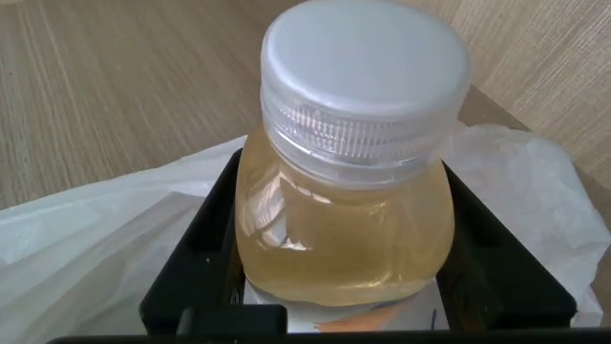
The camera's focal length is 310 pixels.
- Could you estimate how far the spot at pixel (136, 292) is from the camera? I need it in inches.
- About 7.1 inches
